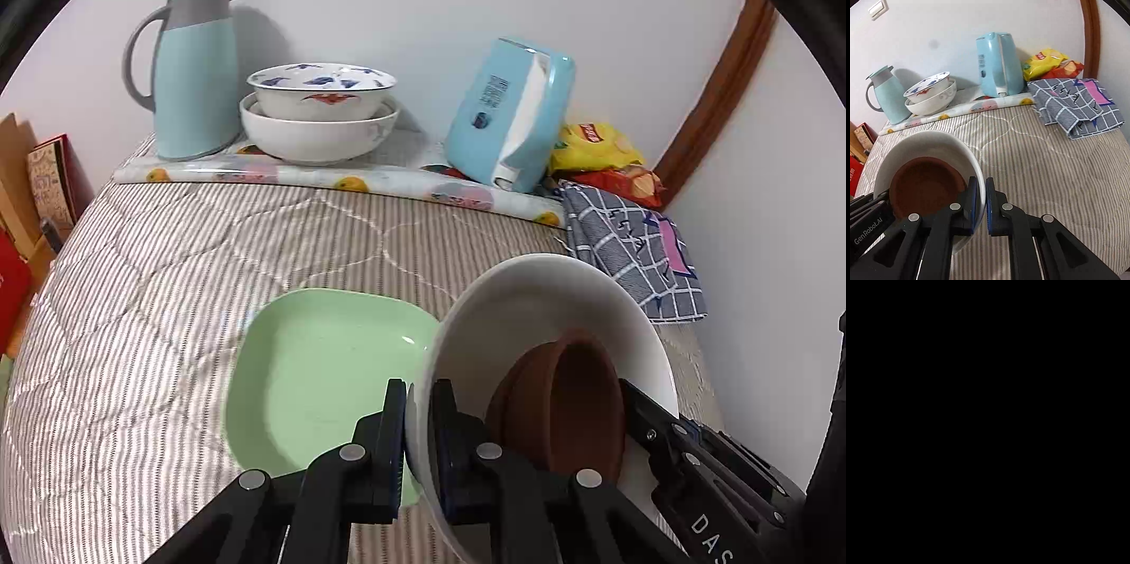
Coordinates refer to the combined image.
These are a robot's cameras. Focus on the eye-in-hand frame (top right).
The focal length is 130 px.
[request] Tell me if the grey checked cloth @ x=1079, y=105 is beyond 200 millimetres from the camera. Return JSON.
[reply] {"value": true}
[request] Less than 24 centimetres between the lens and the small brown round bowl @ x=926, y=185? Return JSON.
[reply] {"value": true}
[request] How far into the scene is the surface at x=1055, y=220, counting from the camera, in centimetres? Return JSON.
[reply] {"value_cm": 6}
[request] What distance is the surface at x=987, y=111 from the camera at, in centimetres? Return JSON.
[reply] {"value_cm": 38}
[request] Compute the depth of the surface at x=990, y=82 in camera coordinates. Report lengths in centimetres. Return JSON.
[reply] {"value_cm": 36}
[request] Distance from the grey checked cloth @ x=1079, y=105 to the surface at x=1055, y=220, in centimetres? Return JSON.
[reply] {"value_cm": 33}
